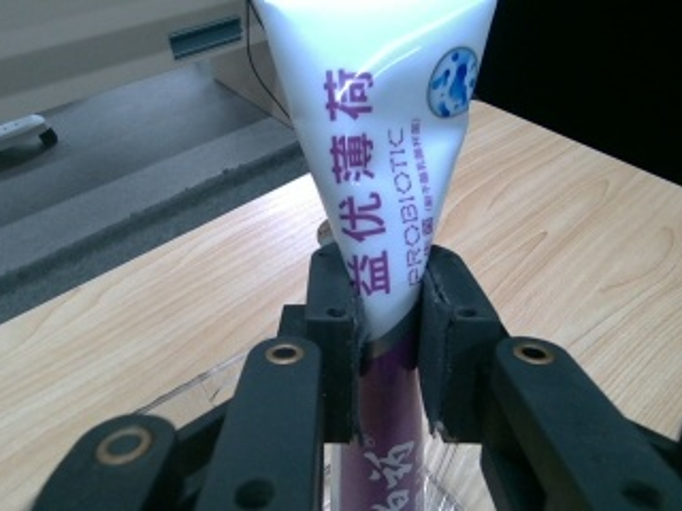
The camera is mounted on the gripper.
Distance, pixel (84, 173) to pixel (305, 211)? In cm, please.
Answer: 130
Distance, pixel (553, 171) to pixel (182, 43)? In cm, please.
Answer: 110
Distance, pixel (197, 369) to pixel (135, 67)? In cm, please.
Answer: 112
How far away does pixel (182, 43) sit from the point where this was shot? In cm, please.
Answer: 119
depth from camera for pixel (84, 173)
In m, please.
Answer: 1.40
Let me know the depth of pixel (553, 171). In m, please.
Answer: 0.41
